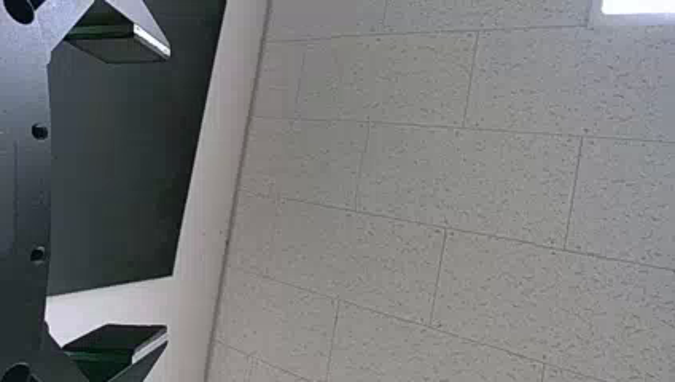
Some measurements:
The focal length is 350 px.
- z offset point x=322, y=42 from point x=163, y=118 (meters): 0.25
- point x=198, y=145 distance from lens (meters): 1.12
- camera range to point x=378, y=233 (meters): 1.08
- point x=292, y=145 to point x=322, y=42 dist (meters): 0.38
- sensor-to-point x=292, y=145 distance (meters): 1.24
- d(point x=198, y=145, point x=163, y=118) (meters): 0.17
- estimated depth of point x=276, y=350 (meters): 1.20
